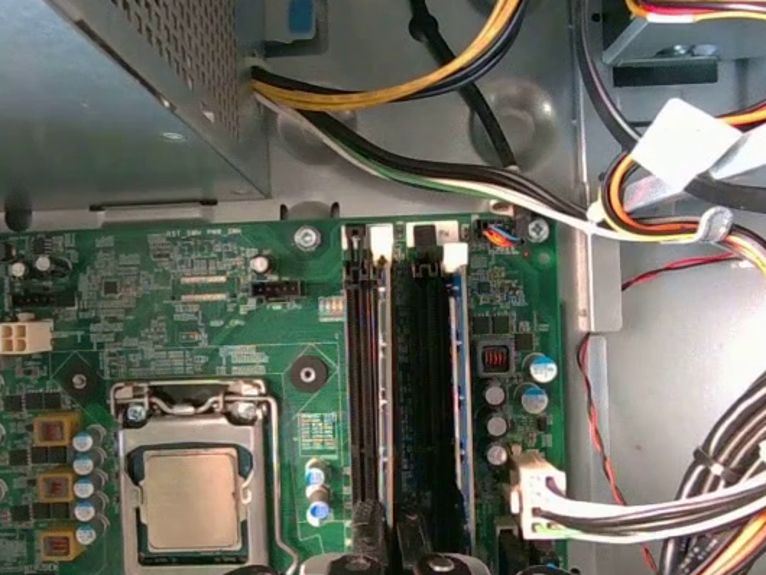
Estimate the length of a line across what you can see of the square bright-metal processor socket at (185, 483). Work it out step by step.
Physical size ~ 4.6 cm
Endpoints: (120, 487), (264, 479)
Size in the image = sqrt((264 - 120)**2 + (487 - 479)**2) = 144 px
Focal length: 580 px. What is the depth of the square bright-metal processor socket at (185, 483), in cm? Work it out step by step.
Depth = focal length * physical size / size in the image = 580 * 4.6 / 144 = 18.5 cm
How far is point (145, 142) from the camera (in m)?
0.121
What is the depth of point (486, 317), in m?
0.180
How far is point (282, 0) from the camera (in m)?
0.194
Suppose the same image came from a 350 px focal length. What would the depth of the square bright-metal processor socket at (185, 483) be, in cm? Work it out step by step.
Depth = focal length * physical size / size in the image = 350 * 4.6 / 144 = 11.2 cm
